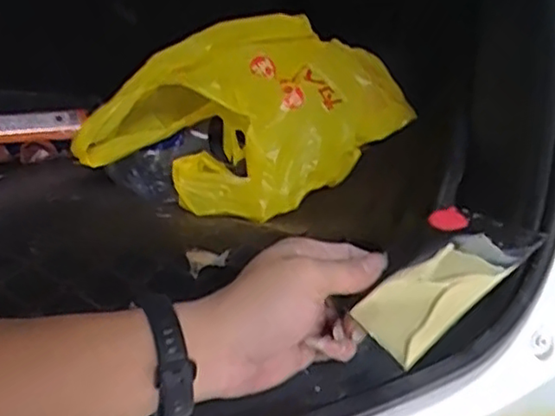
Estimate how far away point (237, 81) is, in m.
0.620
